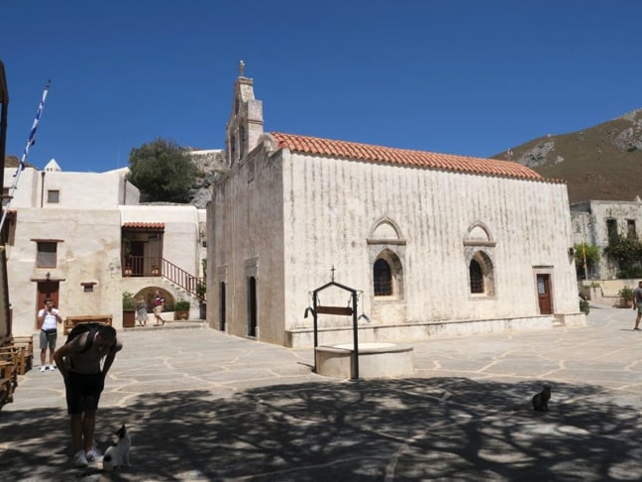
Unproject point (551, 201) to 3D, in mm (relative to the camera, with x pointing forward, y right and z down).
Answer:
(19497, 9449, -1607)

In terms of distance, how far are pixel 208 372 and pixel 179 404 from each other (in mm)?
2852

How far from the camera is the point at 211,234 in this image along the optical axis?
21.7 m

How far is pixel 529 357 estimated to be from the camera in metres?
10.2

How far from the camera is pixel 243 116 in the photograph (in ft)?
56.7

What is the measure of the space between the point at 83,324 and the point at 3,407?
352 centimetres

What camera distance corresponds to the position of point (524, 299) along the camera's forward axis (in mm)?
18100

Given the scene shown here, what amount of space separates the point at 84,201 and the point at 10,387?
84.5ft

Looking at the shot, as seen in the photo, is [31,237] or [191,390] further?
[31,237]

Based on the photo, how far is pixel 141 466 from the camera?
4.01m

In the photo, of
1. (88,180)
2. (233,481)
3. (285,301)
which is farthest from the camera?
(88,180)

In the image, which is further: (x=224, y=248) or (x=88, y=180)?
(x=88, y=180)

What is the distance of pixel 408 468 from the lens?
382 centimetres

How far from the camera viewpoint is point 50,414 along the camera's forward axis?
609cm

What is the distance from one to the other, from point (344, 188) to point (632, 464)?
11664 mm

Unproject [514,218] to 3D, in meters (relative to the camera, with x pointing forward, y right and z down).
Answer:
(18.41, 7.51, -0.87)

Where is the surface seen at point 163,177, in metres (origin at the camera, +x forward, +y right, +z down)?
(42.48, -14.19, -5.78)

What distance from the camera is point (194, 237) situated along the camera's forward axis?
28.1 m

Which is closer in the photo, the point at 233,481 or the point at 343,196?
the point at 233,481

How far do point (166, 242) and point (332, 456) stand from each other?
25344mm

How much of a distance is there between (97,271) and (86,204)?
1046 cm

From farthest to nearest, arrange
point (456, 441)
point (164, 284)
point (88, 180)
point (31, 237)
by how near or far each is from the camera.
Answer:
point (88, 180) > point (164, 284) > point (31, 237) > point (456, 441)

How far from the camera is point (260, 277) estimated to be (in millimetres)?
15273
